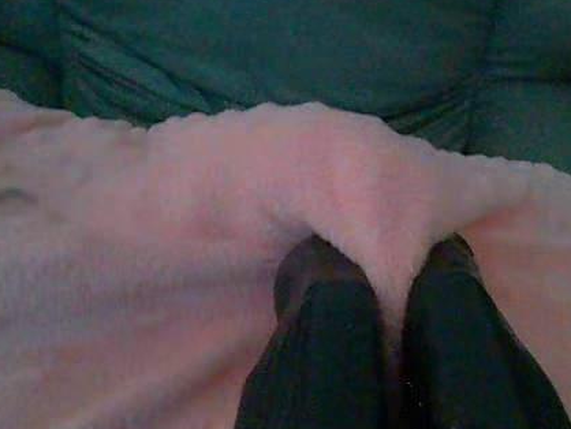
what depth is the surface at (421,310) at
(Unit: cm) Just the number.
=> 7.0
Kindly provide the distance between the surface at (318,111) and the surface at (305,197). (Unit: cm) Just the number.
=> 2.6
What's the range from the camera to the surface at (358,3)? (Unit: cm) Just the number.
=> 51.8
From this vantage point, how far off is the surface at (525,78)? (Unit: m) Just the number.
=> 0.572
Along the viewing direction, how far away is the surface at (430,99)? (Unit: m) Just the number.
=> 0.573
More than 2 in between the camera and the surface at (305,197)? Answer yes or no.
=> yes
